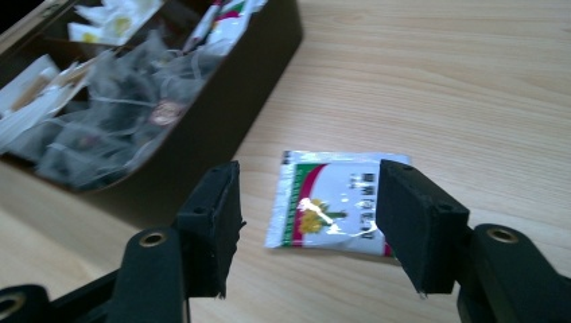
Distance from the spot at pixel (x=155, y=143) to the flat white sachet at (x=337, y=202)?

About 118 millimetres.

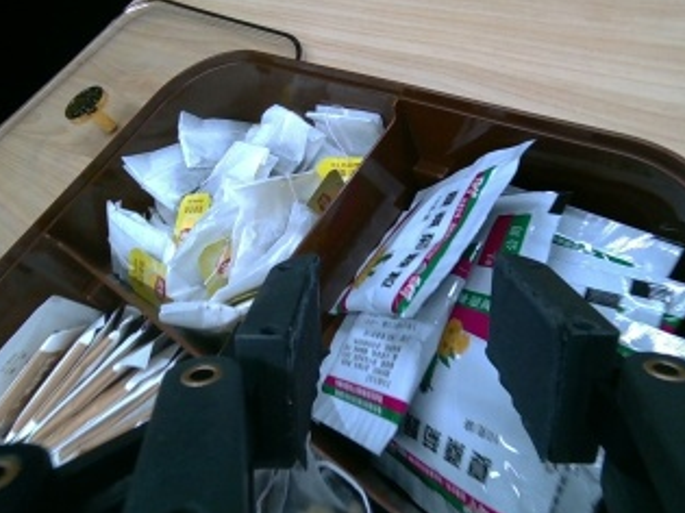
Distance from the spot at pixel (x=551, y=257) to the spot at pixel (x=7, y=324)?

About 232 millimetres.

